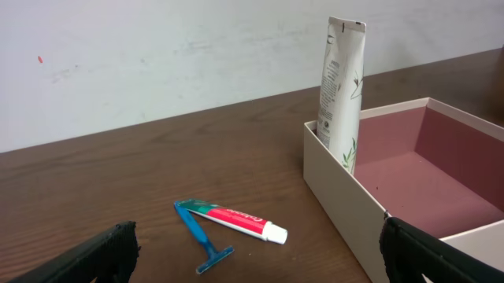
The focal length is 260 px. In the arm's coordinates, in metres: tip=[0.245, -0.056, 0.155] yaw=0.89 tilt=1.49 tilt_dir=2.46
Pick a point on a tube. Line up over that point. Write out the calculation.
Tube: at (240, 221)
Where the gripper would land: below the picture
Offset right in the picture ~ -0.025 m
Offset up in the picture ~ 0.142 m
Picture right, in the arm's axes = (cos(yaw), sin(yaw)) = (cos(0.89), sin(0.89)) = (0.629, 0.777)
Picture up, in the arm's axes = (-sin(yaw), cos(yaw)) = (-0.777, 0.629)
Move = offset right * picture right + offset up * picture up = -0.025 * (0.629, 0.777) + 0.142 * (-0.777, 0.629) = (-0.126, 0.070) m
New position = tip + move = (0.245, -0.056) + (-0.126, 0.070) = (0.119, 0.014) m
Length of the move = sqrt((-0.126)**2 + 0.070**2) = 0.144 m
Already lined up (within 0.02 m)? 0.144 >= 0.02, so no
